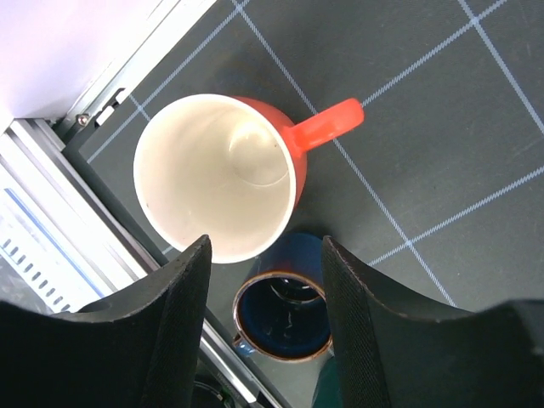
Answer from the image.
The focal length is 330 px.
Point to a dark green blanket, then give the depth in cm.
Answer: I'd need a view that shows the dark green blanket, and this one doesn't.
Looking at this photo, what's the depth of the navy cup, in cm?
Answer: It's about 25.2 cm away.
